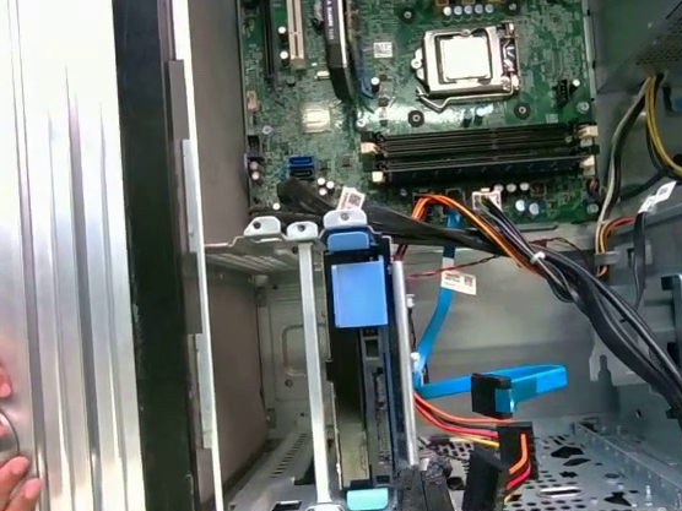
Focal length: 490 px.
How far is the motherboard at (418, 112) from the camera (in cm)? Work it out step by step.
Actual size ~ 24.1 cm
Endpoints: (247, 112), (591, 112)
Apparent size = 591 - 247 = 344 px
Distance from the camera = focal length * actual size / apparent size = 490 * 24.1 / 344 = 34.3 cm
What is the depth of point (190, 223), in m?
0.188
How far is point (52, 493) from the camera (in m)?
0.358
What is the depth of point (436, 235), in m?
0.281
